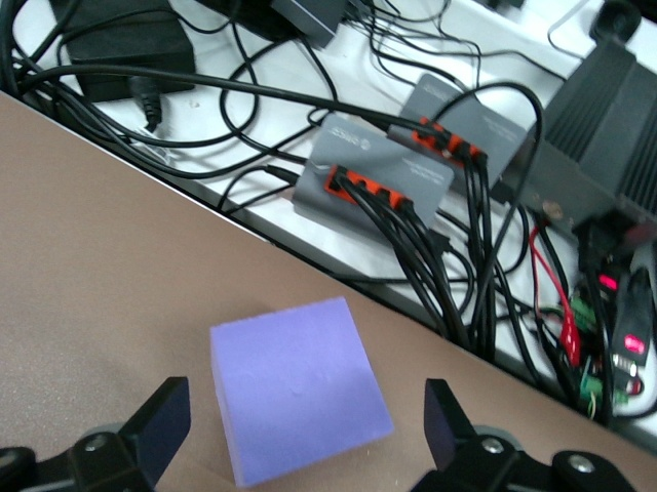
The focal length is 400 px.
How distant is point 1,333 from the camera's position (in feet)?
0.633

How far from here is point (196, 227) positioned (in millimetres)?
249

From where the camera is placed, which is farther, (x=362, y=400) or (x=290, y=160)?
(x=290, y=160)

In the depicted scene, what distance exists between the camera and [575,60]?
509mm

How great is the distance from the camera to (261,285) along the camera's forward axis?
24.1cm

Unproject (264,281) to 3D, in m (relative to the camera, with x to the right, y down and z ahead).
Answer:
(-0.041, 0.019, 0.243)

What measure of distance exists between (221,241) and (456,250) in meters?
0.160

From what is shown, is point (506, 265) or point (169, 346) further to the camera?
point (506, 265)

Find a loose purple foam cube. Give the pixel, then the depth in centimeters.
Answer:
[299, 401], 15.4 centimeters

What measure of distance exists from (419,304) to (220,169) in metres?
0.169

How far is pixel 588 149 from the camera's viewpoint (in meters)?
0.313

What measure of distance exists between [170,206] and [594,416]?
308mm

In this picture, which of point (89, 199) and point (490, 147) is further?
point (490, 147)

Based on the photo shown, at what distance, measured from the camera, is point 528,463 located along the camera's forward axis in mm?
104

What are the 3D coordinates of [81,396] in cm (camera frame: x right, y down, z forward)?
(-11.9, 7.0, 18.8)

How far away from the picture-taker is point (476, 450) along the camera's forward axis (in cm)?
10.3

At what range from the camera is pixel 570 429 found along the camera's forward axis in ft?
0.803

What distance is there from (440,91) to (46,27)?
310mm
